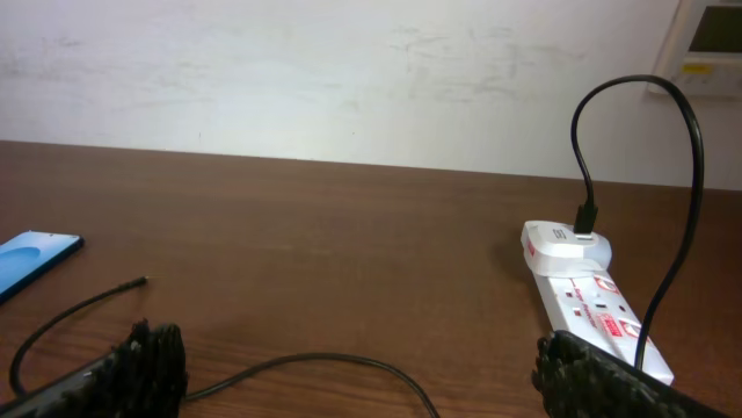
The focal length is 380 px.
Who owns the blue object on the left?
Can't tell from the photo
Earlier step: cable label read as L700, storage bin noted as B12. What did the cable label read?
L700
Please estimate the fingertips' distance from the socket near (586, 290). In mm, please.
306
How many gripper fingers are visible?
Two
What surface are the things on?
A brown wooden table
